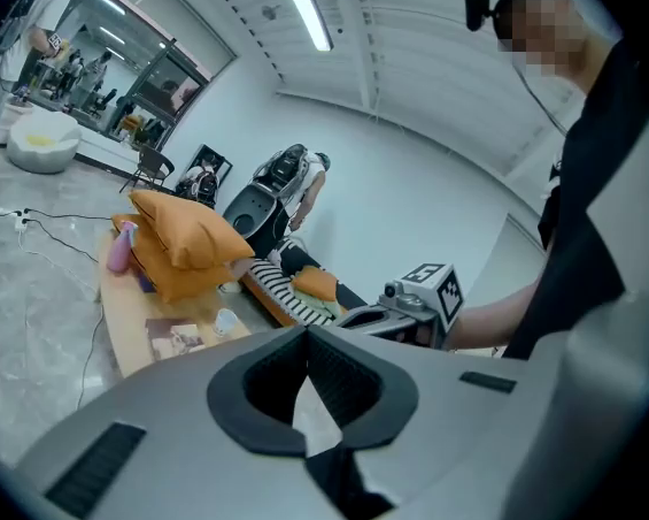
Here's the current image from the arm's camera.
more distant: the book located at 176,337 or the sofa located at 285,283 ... sofa
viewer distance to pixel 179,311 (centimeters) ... 49.5
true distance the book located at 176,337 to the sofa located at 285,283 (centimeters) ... 121.0
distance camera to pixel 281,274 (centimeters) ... 173.2
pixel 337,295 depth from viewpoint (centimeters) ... 184.7
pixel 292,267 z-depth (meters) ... 1.909
